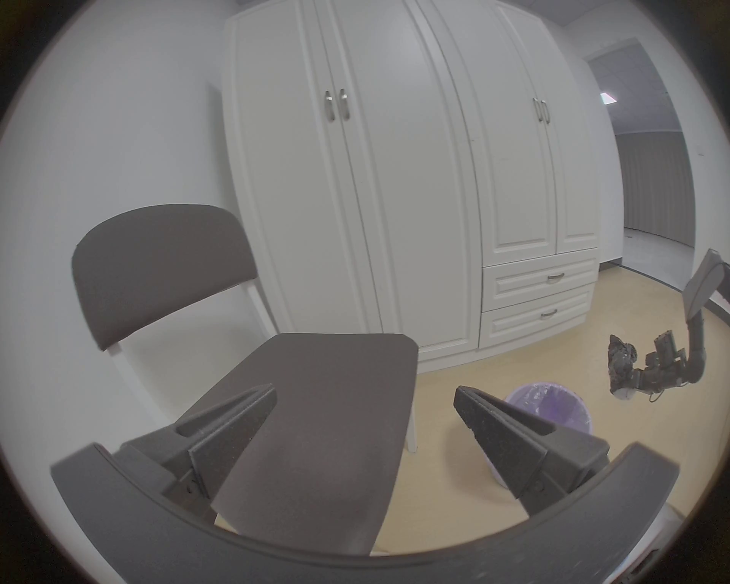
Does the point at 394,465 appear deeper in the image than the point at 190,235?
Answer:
nope
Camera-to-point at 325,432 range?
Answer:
about 21 cm
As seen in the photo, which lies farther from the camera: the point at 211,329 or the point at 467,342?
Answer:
the point at 467,342
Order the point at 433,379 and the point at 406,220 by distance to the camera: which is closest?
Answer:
the point at 406,220
